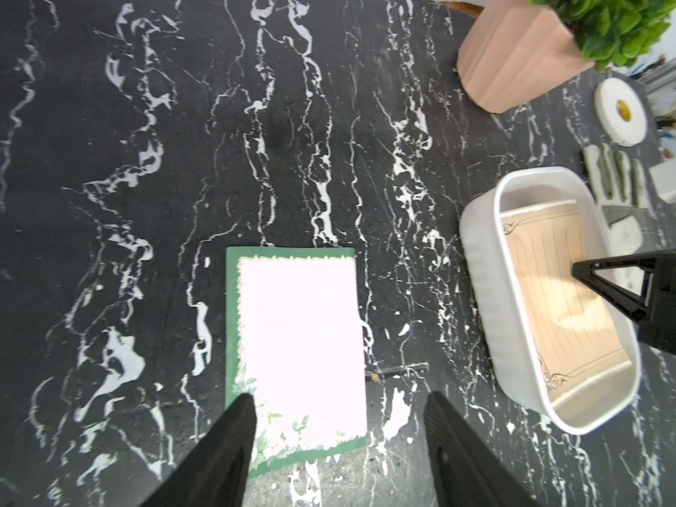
Tell me the distance from the camera to the point at (x=278, y=334).
roughly 24.2cm
Estimate depth: the point at (x=480, y=414).
roughly 30.4cm
what is distance of the point at (x=339, y=339) to the camera
roughly 26.0cm
